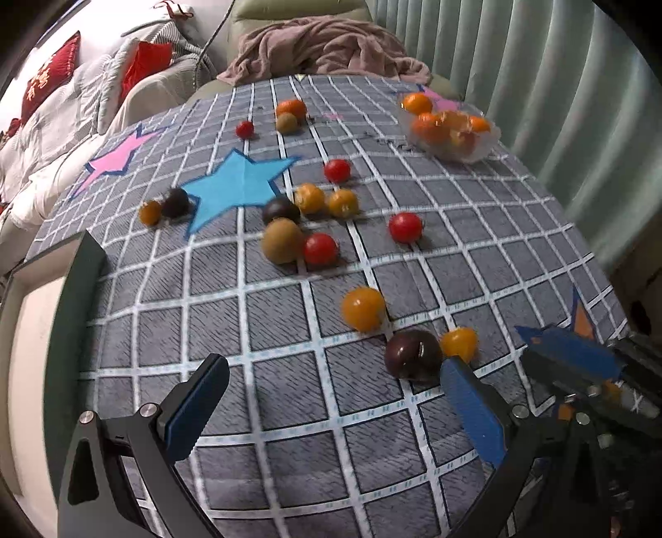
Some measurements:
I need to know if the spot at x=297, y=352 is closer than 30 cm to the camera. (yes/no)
Yes.
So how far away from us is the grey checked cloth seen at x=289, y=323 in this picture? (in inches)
5.5 in.
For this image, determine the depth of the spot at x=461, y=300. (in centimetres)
14.8 cm.
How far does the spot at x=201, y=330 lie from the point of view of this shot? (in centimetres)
13.4 cm.
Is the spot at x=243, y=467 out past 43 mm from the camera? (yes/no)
Yes.
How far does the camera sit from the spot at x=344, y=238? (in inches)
6.8 in.
